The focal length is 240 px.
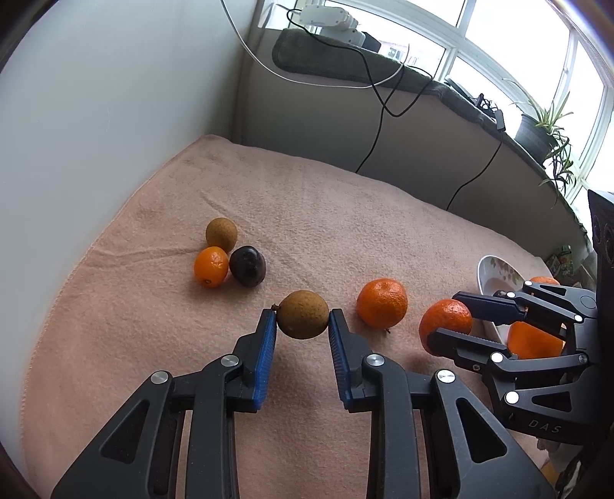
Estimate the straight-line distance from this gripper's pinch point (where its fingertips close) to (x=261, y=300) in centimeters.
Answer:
3.7

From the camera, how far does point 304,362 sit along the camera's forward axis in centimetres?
13.2

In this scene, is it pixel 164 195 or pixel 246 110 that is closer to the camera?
pixel 164 195

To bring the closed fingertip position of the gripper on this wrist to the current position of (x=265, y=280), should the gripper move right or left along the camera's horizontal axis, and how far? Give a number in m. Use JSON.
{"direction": "left", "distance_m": 0.026}

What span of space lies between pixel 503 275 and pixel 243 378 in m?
0.318

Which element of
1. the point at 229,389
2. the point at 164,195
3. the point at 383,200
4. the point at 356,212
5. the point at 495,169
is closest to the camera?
the point at 229,389

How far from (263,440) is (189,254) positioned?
135 millimetres

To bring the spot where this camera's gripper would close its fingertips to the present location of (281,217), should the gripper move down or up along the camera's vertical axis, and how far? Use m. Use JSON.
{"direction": "up", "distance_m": 0.070}

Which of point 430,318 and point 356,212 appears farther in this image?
point 356,212

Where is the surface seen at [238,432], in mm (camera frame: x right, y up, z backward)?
(-33, -93, -95)

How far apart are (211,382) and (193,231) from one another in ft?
0.459

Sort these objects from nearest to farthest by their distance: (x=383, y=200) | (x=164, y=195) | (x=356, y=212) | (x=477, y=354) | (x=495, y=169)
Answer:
(x=477, y=354) → (x=164, y=195) → (x=356, y=212) → (x=383, y=200) → (x=495, y=169)

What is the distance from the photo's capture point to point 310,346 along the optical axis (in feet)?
0.461

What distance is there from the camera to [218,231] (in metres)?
0.162

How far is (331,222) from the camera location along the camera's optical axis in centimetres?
22.7

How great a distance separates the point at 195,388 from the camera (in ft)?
0.213

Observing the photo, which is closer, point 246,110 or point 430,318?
point 430,318

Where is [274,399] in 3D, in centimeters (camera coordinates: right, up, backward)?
(-1.5, -8.0, -11.3)

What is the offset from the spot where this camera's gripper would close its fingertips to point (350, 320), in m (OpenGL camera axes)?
(0.034, -0.011, -0.031)

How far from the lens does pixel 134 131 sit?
143 millimetres

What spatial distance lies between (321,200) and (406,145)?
0.901 ft

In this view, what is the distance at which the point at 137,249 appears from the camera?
148 millimetres

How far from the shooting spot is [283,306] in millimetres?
116

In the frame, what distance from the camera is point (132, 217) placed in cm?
16.4

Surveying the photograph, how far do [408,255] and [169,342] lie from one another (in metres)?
0.224

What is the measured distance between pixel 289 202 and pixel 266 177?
5.0cm

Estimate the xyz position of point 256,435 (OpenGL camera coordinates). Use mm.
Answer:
(-24, -95, -97)
